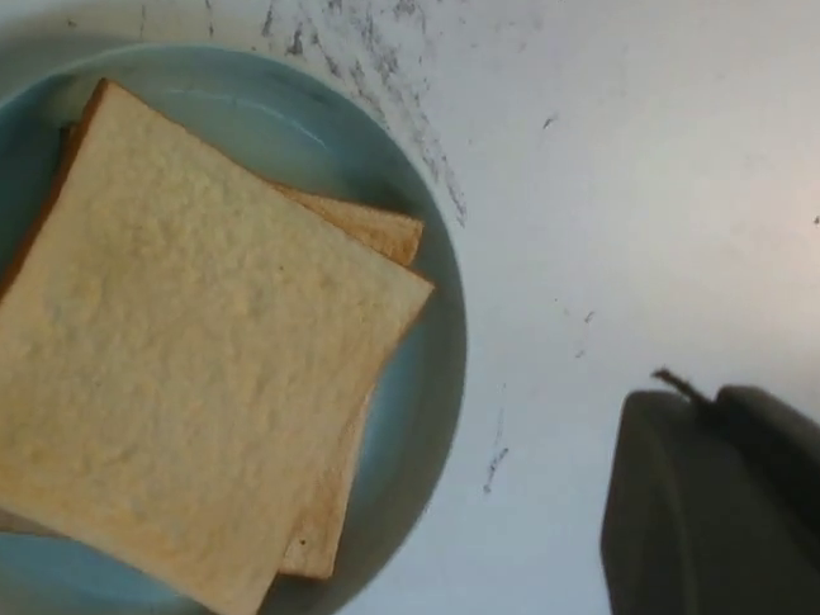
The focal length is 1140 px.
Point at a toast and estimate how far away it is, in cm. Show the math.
Location: (138, 408)
Edges: (72, 536), (268, 185)
Size in pixels = √((268 − 72)² + (536 − 185)²) = 402 px
Physical size ≈ 11.1 cm
Depth = focal length × physical size ÷ size in pixels = 1140 × 11.1 ÷ 402 = 31.5 cm
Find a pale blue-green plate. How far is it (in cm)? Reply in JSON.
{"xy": [257, 108], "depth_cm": 35.8}
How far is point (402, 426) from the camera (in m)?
0.377
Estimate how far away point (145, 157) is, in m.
0.314
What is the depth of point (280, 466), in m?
0.333
